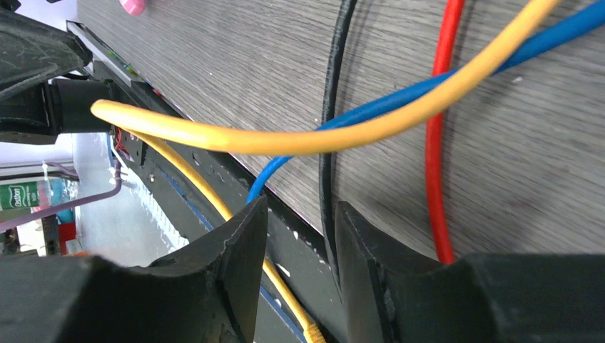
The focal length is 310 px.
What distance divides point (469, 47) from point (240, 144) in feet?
0.309

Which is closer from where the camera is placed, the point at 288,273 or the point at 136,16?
the point at 288,273

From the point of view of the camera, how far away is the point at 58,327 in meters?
0.030

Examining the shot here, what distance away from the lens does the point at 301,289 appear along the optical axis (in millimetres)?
193

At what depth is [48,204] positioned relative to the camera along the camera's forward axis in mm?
653

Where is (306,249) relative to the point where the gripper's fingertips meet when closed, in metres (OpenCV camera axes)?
(0.004, 0.030, 0.037)

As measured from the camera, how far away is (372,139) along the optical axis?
7.8 cm

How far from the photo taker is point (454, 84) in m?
0.080

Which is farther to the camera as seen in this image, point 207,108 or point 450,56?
point 207,108

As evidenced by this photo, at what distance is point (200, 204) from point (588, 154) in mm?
255

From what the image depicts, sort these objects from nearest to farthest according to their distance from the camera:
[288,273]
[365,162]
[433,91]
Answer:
1. [433,91]
2. [365,162]
3. [288,273]

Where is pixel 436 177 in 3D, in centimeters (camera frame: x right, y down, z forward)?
(5.3, 0.2, 12.3)

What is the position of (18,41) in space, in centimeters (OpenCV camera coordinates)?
(-11.3, -5.2, 12.2)

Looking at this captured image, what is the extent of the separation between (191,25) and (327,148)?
0.758ft

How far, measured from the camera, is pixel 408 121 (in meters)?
0.078

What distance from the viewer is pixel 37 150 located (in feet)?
2.067

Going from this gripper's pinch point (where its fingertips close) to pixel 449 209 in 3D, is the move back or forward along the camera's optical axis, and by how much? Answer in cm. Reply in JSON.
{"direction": "back", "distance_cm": 2.4}

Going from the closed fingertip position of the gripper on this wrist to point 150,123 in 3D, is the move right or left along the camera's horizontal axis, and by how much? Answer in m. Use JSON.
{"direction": "left", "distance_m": 0.037}

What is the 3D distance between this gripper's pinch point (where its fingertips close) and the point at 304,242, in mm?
45

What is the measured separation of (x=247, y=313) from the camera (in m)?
0.101

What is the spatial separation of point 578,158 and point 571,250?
0.098ft

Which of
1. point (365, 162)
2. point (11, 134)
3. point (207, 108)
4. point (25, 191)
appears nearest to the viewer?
point (365, 162)

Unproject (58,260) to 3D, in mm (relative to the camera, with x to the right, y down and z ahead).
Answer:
(-28, 10, 34)

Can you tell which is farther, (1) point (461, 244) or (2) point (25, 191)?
(2) point (25, 191)

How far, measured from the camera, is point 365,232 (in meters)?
0.101

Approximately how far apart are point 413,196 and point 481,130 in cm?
3.8

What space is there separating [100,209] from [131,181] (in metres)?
0.203
